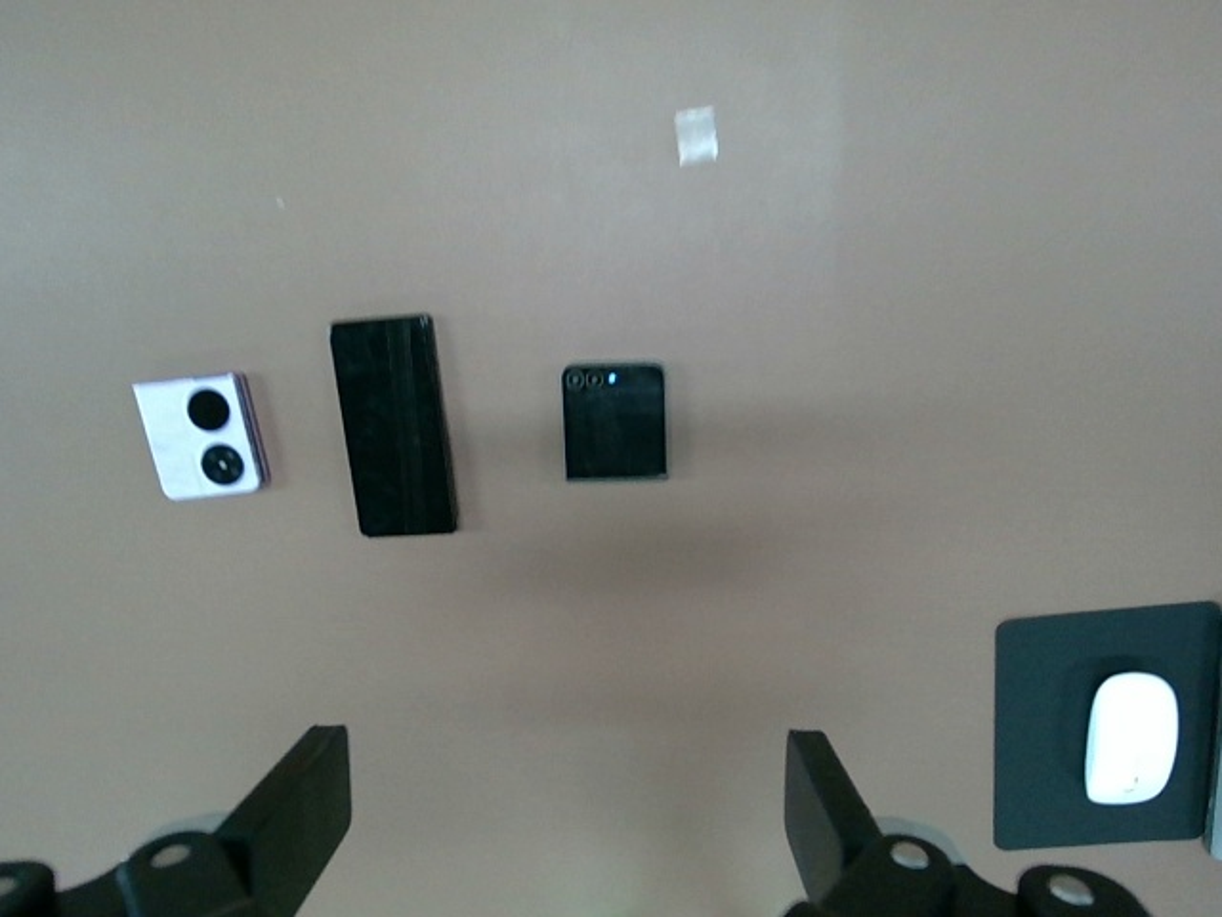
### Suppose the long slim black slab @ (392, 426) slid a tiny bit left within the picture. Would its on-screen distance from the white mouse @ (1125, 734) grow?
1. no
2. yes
2

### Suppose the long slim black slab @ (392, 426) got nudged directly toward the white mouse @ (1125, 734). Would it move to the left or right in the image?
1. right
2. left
1

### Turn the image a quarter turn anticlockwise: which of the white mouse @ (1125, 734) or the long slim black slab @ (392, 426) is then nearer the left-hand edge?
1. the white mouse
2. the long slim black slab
2

